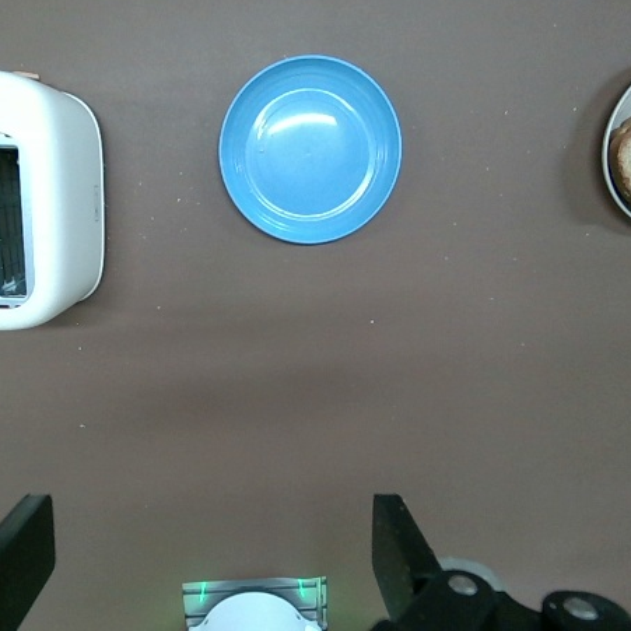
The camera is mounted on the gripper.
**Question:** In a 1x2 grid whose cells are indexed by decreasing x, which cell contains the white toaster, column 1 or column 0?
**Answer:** Column 1.

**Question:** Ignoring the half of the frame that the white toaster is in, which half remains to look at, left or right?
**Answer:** Right.

